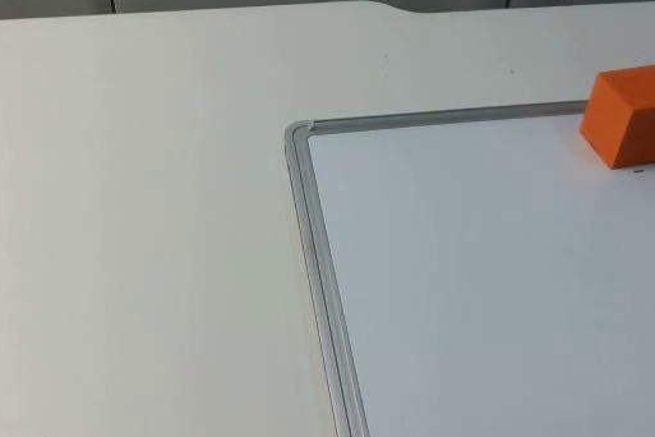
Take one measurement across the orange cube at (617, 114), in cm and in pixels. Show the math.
Actual size ≈ 6.8 cm
Opposite edges: (617, 69), (617, 168)
Apparent size = 168 - 69 = 99 px
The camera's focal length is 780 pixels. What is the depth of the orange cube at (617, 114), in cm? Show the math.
Distance = focal length * actual size / apparent size = 780 * 6.8 / 99 = 53.6 cm
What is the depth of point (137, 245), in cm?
53.3
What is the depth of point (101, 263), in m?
0.523
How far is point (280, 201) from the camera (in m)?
0.559
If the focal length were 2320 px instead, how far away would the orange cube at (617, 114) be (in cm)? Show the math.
Distance = focal length * actual size / apparent size = 2320 * 6.8 / 99 = 159.4 cm
